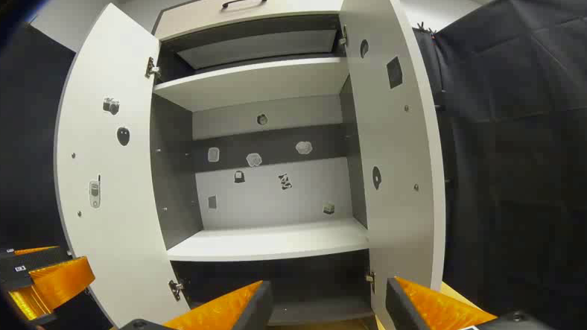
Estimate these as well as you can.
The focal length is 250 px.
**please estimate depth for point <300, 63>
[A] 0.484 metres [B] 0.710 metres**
A

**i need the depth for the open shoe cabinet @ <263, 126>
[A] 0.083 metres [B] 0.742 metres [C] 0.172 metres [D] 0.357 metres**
B

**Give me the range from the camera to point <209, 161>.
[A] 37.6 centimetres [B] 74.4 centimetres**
B

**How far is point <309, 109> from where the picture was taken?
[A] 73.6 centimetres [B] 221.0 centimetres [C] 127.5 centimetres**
A

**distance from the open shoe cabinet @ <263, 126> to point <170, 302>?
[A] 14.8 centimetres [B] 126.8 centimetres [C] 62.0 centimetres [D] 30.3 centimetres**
C

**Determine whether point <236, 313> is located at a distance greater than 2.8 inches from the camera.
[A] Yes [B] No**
A

